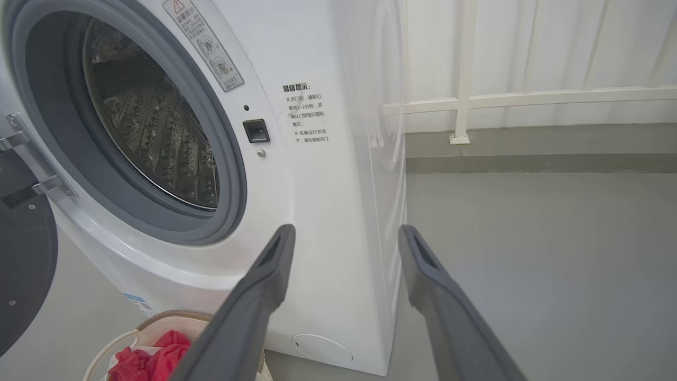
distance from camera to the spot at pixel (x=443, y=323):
0.065 meters.
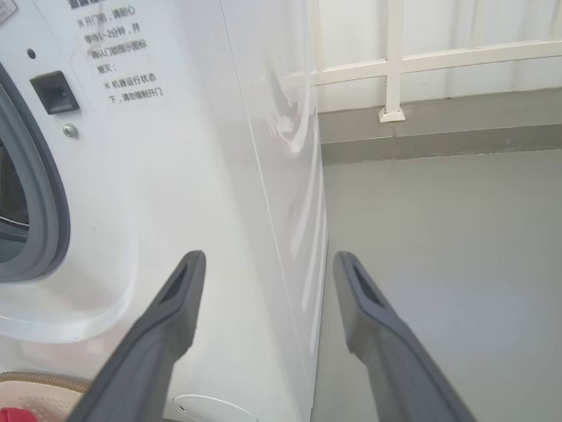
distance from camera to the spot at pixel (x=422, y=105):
0.934 meters.
